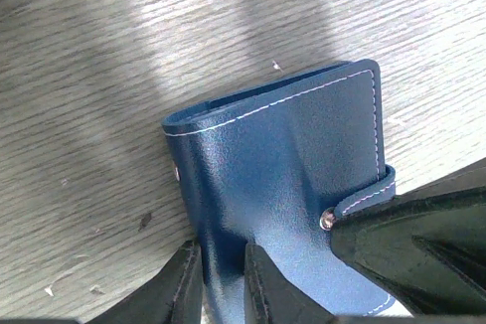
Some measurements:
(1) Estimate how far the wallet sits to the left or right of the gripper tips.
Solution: 0.7 inches to the right, approximately.
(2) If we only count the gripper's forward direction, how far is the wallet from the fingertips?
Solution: About 0.7 inches, forward only.
